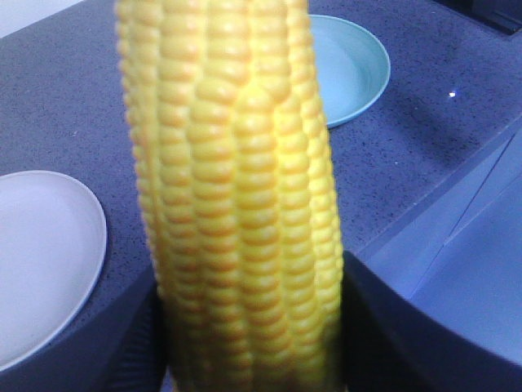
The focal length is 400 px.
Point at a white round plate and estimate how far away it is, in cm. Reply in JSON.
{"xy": [352, 60], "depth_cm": 51.2}
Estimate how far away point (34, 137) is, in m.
0.485
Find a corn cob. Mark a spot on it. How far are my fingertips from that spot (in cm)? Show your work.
Where the fingertips would meet: pixel (250, 279), depth ≈ 12.0 cm
Corn cob: pixel (225, 118), depth ≈ 7.8 cm
Ahead = object depth - fingertip depth = 7.8 - 12.0 = -4.2 cm
Right of the fingertips ≈ -0.5 cm
Down from the fingertips ≈ -4.2 cm
Distance = √(ahead² + right² + down²) = √((-4.2)² + (-0.5)² + (-4.2)²) = 6.0 cm
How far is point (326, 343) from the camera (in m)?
0.092
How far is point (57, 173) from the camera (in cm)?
42.0
